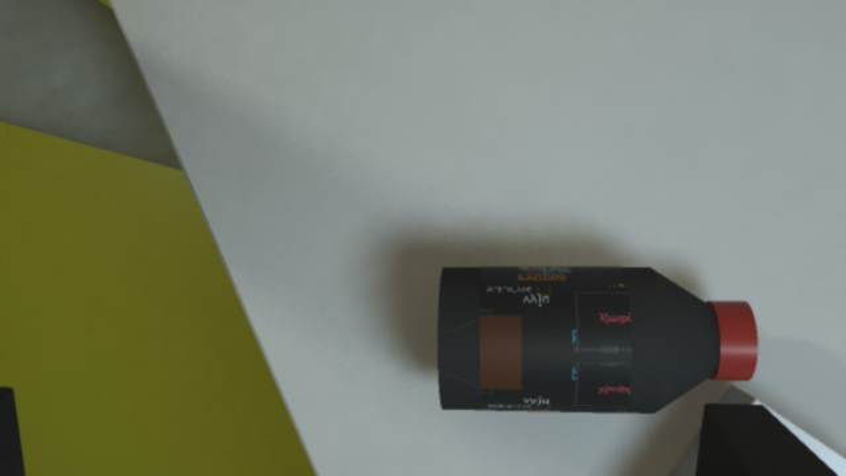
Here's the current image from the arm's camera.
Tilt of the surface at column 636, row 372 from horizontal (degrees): 18 degrees
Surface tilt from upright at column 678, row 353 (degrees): 56 degrees
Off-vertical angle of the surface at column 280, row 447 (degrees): 90 degrees
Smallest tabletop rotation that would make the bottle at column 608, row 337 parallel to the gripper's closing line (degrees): 1 degree
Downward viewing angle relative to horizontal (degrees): 84 degrees
